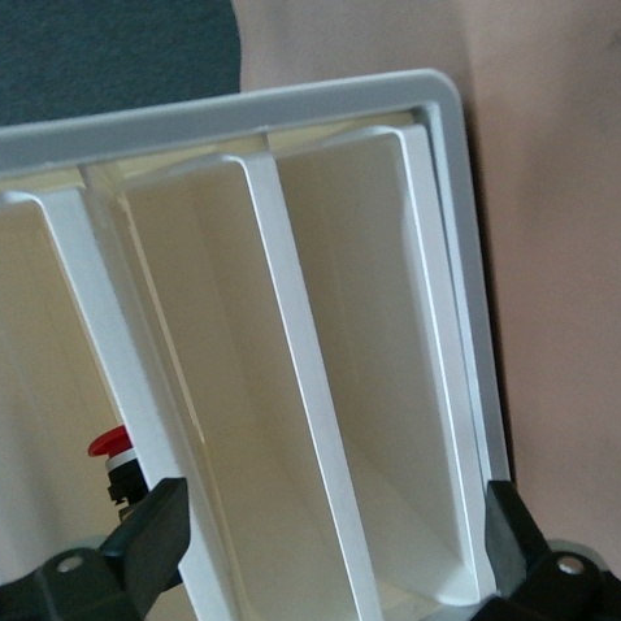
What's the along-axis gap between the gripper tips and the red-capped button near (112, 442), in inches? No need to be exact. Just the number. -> 3
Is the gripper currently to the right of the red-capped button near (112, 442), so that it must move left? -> yes
